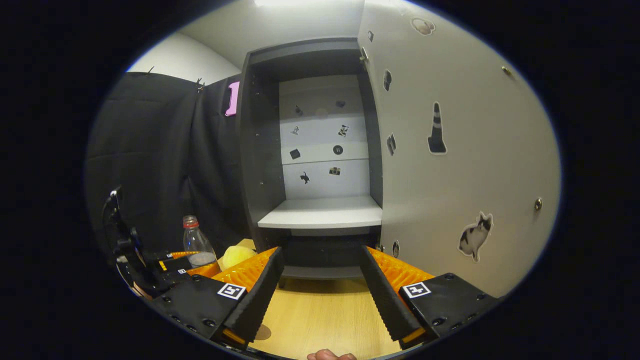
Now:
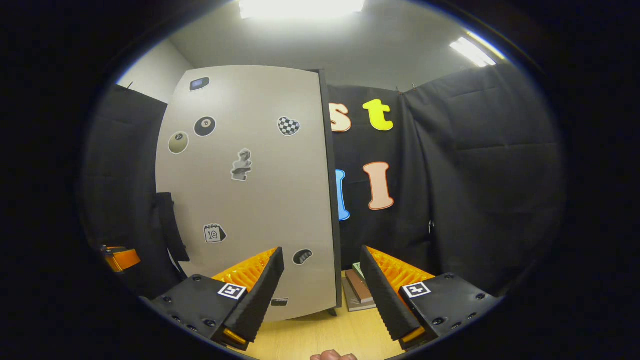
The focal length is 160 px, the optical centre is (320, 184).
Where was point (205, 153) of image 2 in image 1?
moved
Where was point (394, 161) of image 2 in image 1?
hidden
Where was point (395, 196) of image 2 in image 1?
hidden
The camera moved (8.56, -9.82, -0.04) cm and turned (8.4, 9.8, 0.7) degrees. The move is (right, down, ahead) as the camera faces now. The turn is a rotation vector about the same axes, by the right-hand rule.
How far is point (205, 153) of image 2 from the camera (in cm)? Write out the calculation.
Match in image 1: it moved, so can't triangulate
Depth ≈ 25.0 cm
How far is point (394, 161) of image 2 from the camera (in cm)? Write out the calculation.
Match in image 1: hidden, so can't triangulate
Depth ≈ 92.1 cm
